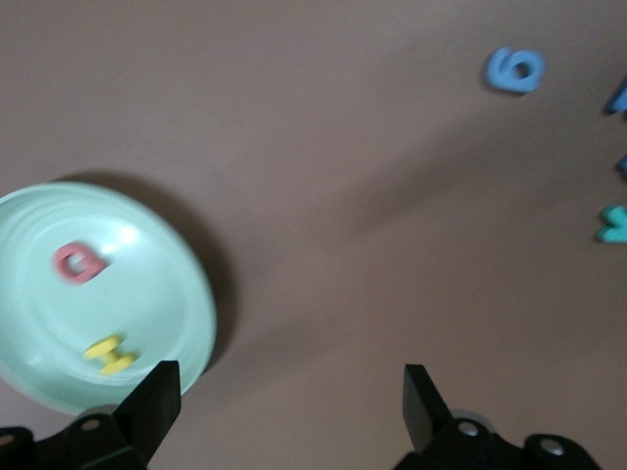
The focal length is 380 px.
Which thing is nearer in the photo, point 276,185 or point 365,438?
point 276,185

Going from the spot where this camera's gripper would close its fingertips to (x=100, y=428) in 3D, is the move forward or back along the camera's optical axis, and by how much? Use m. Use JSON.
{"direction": "back", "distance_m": 0.060}

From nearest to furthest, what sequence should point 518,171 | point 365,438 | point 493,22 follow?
point 493,22
point 518,171
point 365,438

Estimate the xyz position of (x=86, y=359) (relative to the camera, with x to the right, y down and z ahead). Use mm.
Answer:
(-199, 105, 326)

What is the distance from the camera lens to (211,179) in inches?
10.98

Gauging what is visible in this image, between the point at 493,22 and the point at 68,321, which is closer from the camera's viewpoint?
the point at 493,22

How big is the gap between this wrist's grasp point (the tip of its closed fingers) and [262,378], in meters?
0.181

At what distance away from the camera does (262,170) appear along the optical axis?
0.276 m

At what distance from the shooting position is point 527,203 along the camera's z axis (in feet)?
0.901

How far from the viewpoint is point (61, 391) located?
32.3cm

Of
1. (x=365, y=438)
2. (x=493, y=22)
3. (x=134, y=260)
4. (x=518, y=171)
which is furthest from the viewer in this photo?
(x=365, y=438)

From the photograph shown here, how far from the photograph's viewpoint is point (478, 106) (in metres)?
0.256

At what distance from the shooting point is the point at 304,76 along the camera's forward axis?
0.255m

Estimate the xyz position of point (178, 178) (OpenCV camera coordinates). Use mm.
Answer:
(-102, -45, 280)

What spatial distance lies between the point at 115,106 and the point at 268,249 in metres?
0.149

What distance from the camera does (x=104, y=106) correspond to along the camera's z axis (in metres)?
0.267

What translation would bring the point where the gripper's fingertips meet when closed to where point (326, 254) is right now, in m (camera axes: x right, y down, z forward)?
(0.018, -0.051, 0.129)

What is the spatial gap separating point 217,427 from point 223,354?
0.081 metres

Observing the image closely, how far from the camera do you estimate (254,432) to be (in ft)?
1.149

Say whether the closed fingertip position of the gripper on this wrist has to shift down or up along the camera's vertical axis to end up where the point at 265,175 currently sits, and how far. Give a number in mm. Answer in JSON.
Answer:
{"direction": "up", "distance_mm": 108}

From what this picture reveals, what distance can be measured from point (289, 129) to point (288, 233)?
76 millimetres

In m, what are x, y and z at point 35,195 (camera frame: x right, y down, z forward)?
(-0.201, -0.031, 0.269)

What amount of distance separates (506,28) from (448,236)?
142 mm

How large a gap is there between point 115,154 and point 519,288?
323 mm

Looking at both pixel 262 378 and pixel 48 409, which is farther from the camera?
pixel 48 409

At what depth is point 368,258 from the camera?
0.293 meters

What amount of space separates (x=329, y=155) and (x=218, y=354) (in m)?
0.192
